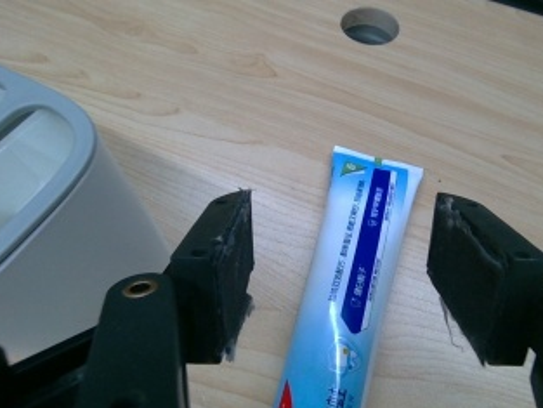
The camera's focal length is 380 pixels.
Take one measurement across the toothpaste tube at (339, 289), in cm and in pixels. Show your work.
Real size ≈ 3.9 cm
Edge pixels: (307, 282), (385, 301)
Apparent size = √((385 − 307)² + (301 − 282)²) = 80 px
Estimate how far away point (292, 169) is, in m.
0.245
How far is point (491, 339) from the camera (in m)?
0.074
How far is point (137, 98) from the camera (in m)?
0.269
